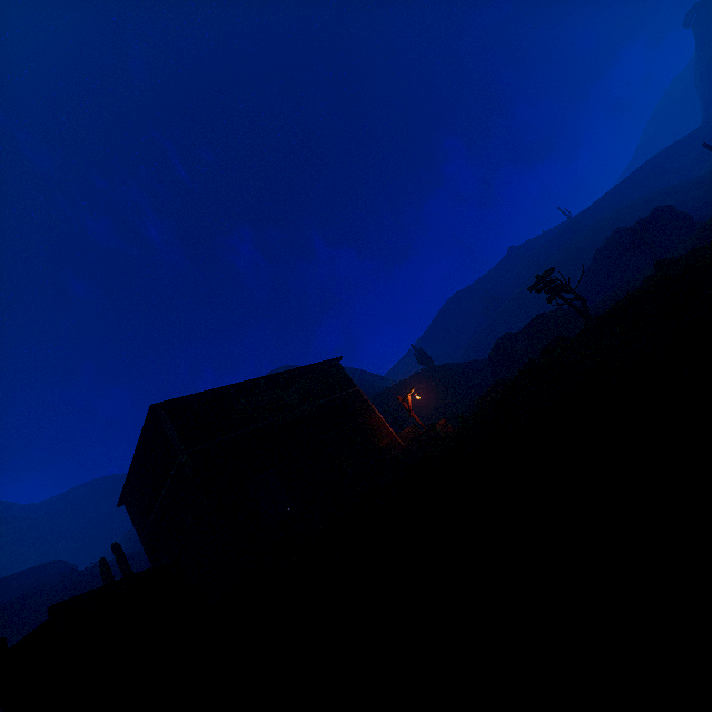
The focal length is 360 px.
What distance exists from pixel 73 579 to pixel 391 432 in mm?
36443

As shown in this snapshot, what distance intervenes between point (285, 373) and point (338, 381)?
10.7 ft

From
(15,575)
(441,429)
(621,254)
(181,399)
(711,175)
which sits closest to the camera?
(181,399)

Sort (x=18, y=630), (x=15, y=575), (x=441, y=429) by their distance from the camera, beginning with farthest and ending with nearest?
(x=15, y=575) > (x=18, y=630) > (x=441, y=429)

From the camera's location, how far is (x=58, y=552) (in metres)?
68.4

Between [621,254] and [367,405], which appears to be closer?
[367,405]

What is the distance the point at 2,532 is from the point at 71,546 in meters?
14.5

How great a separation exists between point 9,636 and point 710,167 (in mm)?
116928

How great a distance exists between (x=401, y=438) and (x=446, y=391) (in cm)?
1796

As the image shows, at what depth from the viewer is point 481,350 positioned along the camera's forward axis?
69.4 m

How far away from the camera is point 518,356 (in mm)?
30109

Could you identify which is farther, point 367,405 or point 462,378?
point 462,378

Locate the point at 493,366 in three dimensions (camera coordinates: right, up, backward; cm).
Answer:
(1322, -102, -3425)

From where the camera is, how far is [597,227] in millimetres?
59250

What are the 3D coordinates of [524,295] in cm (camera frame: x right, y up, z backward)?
(3027, 1089, -6394)

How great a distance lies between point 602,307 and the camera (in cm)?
2731

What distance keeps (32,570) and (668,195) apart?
335 ft

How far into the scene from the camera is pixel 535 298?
6128 centimetres

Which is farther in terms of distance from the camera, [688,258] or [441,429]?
[441,429]

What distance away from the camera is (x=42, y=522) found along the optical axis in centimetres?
7962

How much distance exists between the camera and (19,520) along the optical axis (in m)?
77.4

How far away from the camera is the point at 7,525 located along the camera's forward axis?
7406 centimetres

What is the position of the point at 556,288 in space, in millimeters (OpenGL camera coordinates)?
(9739, 3264, -17266)
